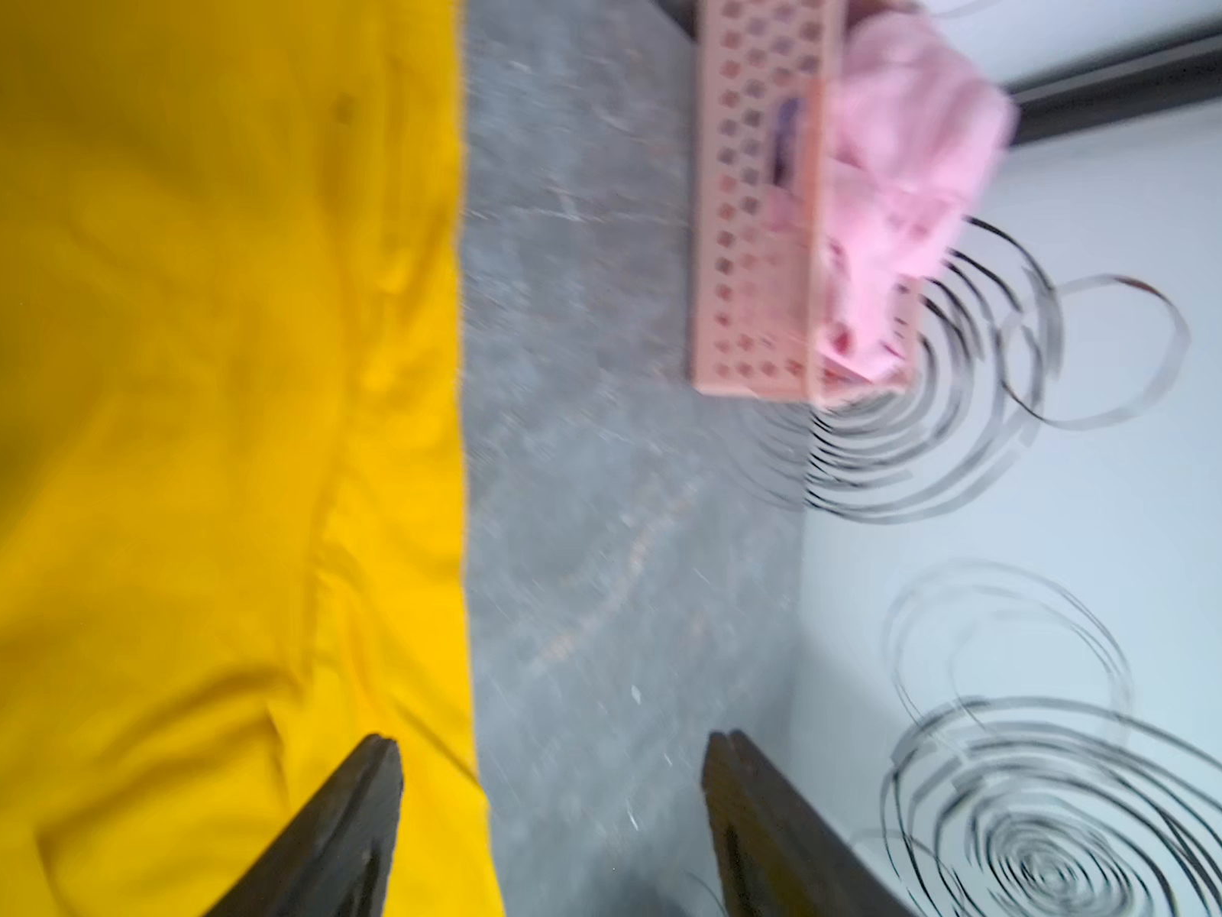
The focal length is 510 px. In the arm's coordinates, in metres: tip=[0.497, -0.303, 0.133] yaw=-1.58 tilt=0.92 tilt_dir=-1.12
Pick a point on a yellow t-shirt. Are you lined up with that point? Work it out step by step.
Yellow t-shirt: pixel (141, 199)
Where the gripper would land, going straight down: (302, 606)
Error right in the picture ≈ -0.032 m
Error up in the picture ≈ 0.109 m
Picture right, in the arm's axes = (cos(yaw), sin(yaw)) = (cos(-1.58), sin(-1.58)) = (-0.009, -1.000)
Picture up, in the arm's axes = (-sin(yaw), cos(yaw)) = (1.000, -0.009)
Move = error right × picture right + error up × picture up = -0.032 × (-0.009, -1.000) + 0.109 × (1.000, -0.009) = (0.109, 0.031) m
New position = tip + move = (0.497, -0.303) + (0.109, 0.031) = (0.606, -0.272) m
Distance to move = √(0.109² + 0.031²) = 0.113 m
Lined up (within 0.02 m)? 0.113 ≥ 0.02, so no
